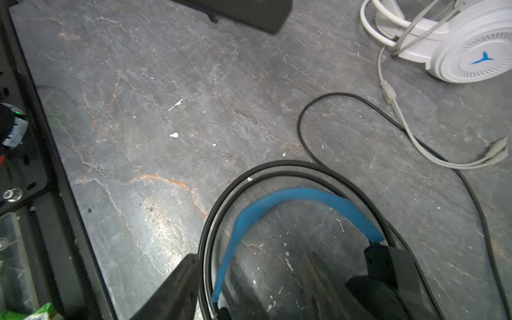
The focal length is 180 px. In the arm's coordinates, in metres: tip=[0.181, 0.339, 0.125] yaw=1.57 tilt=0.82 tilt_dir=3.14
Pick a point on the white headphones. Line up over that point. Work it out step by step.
White headphones: at (461, 43)
Where the gripper would land: (247, 243)
Offset right in the image ≈ 0.254 m
Offset up in the image ≈ 0.208 m
Image right, in the arm's axes = (cos(yaw), sin(yaw)) = (cos(1.57), sin(1.57)) = (0.001, 1.000)
Image up, in the arm's axes = (-sin(yaw), cos(yaw)) = (-1.000, 0.001)
Move = offset right * image right + offset up * image up = 0.254 * (0.001, 1.000) + 0.208 * (-1.000, 0.001) = (-0.208, 0.254) m
Target = tip + move = (0.181, 0.339) + (-0.208, 0.254) = (-0.027, 0.593) m
Length of the move = sqrt((-0.208)^2 + 0.254^2) = 0.328 m
Lined up already (within 0.02 m)? 0.328 >= 0.02, so no
